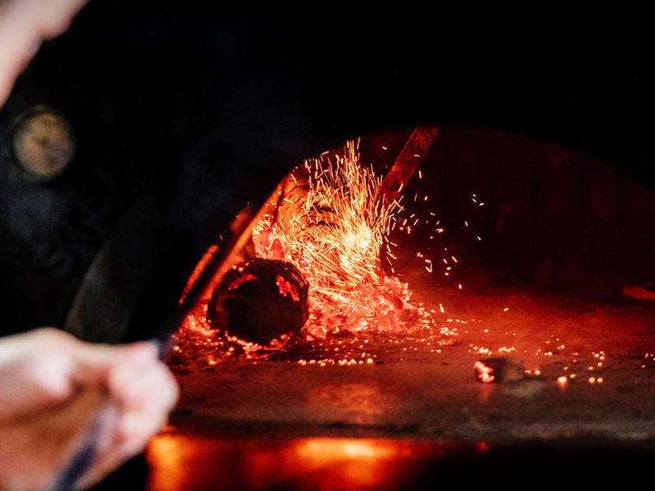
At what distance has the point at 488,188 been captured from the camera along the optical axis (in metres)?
4.34

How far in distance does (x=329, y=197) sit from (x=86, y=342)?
251 cm

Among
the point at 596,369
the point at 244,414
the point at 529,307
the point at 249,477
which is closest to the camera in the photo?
the point at 249,477

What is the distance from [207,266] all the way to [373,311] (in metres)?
1.73

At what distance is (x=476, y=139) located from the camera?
14.0 feet

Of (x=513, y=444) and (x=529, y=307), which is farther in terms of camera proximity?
(x=529, y=307)

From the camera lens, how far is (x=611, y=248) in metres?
4.24

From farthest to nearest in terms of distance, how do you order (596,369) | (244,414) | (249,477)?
(596,369) → (244,414) → (249,477)

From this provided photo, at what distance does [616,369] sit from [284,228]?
7.13 feet

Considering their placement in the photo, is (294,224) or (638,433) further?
(294,224)

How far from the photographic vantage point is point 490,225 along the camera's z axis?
4.36 metres

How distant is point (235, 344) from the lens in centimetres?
304

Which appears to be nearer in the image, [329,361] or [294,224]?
[329,361]

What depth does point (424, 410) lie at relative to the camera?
2.10 m

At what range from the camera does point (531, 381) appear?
7.71 ft

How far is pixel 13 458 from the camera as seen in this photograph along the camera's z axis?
1.12 meters

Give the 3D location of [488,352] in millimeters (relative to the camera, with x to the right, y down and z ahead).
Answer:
(863, 572, 2899)

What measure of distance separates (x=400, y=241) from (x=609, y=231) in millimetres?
1625

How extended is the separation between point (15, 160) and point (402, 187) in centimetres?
299

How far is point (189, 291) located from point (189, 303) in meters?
0.04

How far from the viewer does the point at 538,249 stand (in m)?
4.33

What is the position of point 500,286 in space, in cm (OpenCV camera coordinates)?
(136, 33, 428)

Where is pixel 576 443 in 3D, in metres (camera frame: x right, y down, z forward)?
(0.84, 0.67, 1.82)
